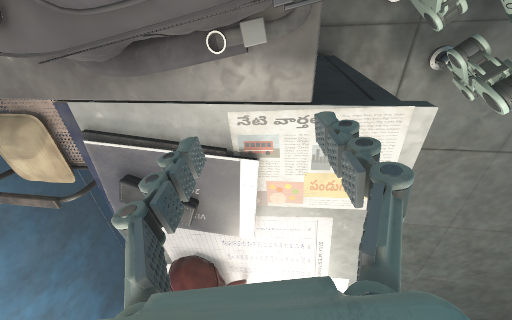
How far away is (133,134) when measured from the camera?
0.387 metres

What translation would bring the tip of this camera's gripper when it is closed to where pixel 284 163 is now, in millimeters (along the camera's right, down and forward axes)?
(50, 16, 225)

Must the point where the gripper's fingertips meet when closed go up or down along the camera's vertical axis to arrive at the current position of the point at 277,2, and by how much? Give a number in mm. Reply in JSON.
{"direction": "up", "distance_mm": 124}

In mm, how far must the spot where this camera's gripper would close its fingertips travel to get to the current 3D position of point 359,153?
70

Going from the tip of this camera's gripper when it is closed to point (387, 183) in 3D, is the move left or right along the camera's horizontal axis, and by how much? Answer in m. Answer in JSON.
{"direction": "right", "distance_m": 0.048}

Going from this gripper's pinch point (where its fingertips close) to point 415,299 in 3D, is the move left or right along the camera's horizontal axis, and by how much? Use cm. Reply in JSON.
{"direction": "right", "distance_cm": 2.7}

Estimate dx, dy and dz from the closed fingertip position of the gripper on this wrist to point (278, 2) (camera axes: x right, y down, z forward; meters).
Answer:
(0.018, -0.124, 0.031)

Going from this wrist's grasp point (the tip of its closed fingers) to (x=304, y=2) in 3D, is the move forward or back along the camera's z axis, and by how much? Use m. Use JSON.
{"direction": "forward", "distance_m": 0.029}

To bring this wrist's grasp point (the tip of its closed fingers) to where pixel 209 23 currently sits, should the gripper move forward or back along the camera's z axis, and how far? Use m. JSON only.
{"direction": "forward", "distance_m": 0.075}

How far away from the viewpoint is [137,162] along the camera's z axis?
0.393 m

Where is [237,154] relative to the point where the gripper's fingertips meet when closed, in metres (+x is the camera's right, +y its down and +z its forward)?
(-0.034, 0.000, 0.229)

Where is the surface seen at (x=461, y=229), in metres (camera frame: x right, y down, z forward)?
(1.305, 0.441, 1.350)

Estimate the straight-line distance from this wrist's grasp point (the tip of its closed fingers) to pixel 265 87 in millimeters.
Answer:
188

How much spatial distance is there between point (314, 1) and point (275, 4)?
1.28 inches

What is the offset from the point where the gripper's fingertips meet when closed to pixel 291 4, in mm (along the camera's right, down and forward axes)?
(30, -122, 31)

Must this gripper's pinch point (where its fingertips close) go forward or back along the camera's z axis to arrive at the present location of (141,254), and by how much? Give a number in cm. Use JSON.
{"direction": "back", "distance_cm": 7.5}

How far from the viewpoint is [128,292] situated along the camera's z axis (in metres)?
0.070

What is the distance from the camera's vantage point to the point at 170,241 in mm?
547
